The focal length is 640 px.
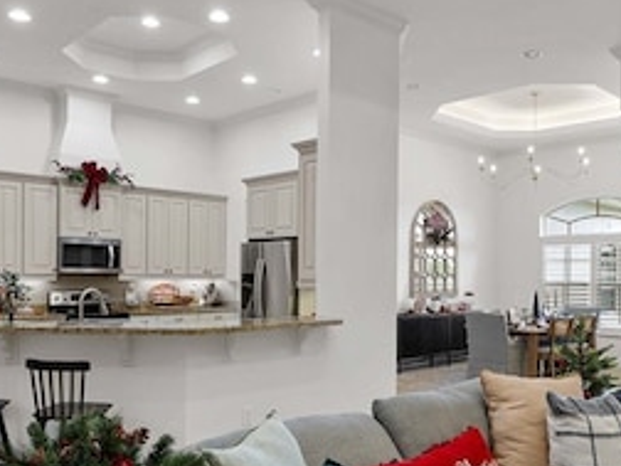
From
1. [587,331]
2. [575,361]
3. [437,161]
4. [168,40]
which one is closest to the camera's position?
[575,361]

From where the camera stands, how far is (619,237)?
951 cm

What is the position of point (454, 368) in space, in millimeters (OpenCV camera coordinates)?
(2088, 1988, 9111)

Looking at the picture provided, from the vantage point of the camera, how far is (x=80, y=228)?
7.45 m

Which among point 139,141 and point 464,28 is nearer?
point 464,28

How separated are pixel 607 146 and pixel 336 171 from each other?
247 inches

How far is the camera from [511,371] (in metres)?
7.36

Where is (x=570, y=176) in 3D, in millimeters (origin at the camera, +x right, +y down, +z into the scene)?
(3946, -810, 9825)

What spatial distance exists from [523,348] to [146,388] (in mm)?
5221

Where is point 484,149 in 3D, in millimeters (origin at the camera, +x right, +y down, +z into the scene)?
(2789, -1285, 10441)

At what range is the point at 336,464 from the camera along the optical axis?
1.98 metres

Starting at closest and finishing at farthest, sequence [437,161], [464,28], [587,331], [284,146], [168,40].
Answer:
[587,331] → [464,28] → [168,40] → [284,146] → [437,161]

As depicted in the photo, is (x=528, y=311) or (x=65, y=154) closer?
(x=65, y=154)

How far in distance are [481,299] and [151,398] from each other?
7.44 meters

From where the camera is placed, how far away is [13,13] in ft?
17.8

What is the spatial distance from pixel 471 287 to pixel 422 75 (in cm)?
450

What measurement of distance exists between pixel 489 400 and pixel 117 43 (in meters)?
5.50

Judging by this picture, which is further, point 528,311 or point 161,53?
point 528,311

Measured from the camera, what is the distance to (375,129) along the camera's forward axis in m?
5.02

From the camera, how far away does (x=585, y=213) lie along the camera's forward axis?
9921mm

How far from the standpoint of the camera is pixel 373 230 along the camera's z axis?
495 cm

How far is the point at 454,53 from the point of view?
6065 mm

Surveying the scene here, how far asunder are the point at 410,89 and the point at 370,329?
3.30m
